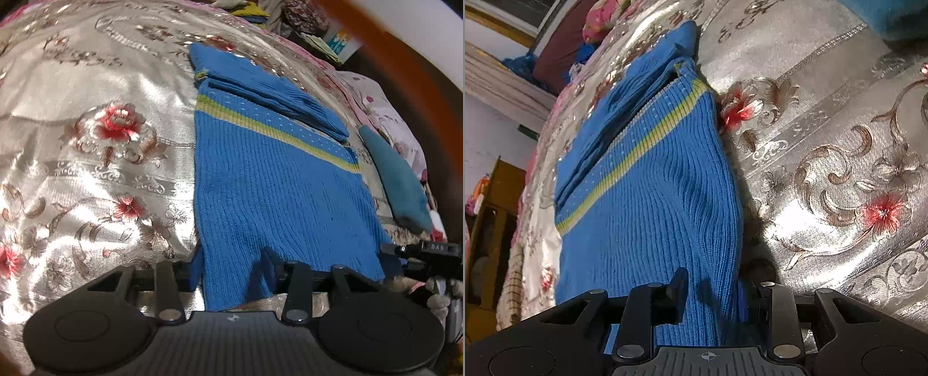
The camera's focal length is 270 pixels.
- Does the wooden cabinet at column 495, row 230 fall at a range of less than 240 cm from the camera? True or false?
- True
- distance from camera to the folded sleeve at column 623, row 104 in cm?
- 31.9 cm
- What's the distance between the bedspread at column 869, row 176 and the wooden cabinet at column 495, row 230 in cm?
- 171.1 cm
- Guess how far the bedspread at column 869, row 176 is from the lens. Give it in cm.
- 12.3 cm
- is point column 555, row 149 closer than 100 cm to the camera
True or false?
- True
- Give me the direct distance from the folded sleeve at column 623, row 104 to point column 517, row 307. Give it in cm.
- 57.0 cm
